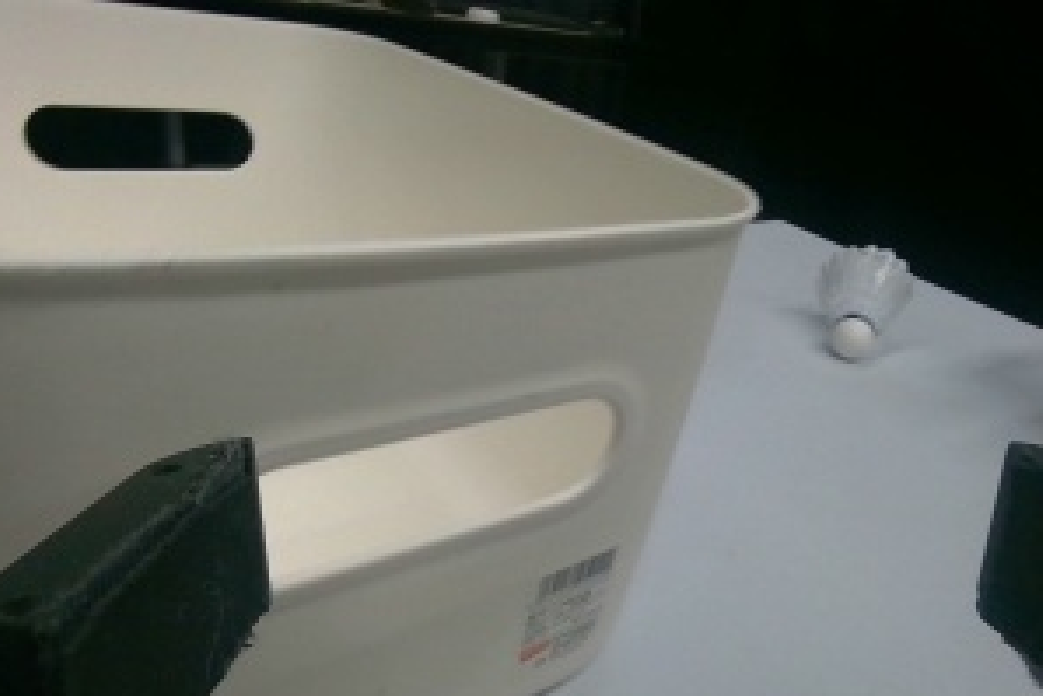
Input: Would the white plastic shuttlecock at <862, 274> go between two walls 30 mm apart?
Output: No.
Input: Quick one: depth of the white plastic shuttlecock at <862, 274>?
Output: Somewhere near 19.8 in.
